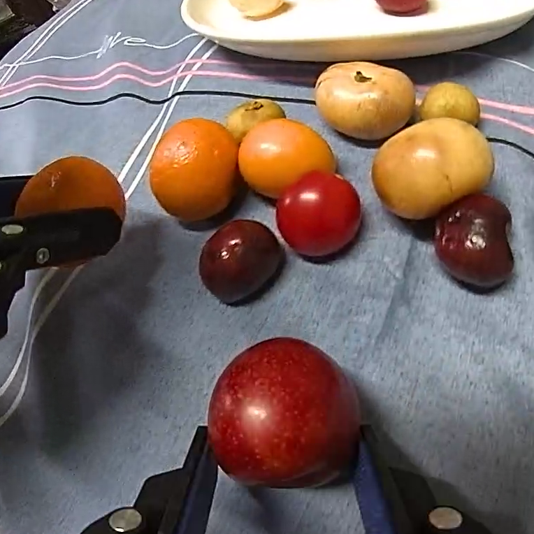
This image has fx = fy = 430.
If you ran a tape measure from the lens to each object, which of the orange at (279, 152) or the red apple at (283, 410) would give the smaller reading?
The red apple

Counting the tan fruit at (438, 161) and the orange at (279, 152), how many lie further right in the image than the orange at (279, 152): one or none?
One

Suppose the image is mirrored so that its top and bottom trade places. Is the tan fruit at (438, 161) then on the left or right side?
Right

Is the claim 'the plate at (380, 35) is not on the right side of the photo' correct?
No

